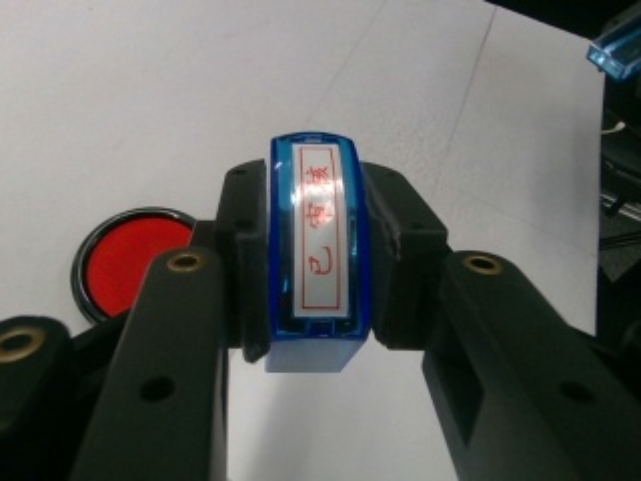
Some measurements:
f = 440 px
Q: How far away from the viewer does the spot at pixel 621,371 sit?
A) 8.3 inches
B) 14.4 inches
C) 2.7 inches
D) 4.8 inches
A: C
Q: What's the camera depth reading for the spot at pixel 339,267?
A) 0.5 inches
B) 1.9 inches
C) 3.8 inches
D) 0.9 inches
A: C
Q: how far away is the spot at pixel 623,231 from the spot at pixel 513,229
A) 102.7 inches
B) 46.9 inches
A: B
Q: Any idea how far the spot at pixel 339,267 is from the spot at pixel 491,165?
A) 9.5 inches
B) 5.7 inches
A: A
